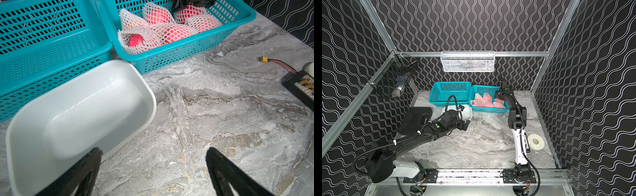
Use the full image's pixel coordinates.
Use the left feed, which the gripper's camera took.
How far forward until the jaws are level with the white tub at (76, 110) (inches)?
6.0 in.
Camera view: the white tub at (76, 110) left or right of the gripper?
Left.
